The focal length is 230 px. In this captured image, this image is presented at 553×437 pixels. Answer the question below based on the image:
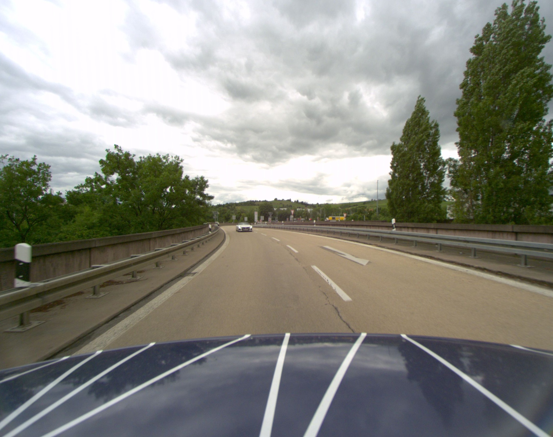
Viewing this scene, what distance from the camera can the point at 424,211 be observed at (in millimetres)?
22561

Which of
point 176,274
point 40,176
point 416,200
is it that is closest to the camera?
point 176,274

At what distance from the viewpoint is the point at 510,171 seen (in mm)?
14817

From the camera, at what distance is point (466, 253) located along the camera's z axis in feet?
25.7

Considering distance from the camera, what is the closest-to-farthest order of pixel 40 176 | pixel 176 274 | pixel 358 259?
pixel 176 274, pixel 358 259, pixel 40 176

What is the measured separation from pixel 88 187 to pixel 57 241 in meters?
6.44

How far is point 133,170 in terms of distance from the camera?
845 inches

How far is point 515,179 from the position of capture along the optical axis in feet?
47.6

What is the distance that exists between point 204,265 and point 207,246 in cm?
523

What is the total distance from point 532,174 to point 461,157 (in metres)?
4.20

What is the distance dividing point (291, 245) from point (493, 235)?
29.9ft

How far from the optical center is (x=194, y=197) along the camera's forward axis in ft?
68.1

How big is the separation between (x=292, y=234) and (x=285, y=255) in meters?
12.8

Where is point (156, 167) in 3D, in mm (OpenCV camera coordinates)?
(-9330, -3977, 18202)

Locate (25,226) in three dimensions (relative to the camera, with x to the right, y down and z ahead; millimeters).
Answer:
(-17919, 632, 17130)

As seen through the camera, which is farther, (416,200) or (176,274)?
(416,200)

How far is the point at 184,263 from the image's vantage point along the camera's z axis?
885 cm

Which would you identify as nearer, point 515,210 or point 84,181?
point 515,210

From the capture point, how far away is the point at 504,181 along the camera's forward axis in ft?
49.0

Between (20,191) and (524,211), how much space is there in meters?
33.8

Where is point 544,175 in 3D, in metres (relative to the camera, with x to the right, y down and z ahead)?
(18.35, -2.91, 14.43)

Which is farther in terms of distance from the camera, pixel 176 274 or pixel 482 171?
pixel 482 171

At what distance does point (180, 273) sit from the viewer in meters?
7.25
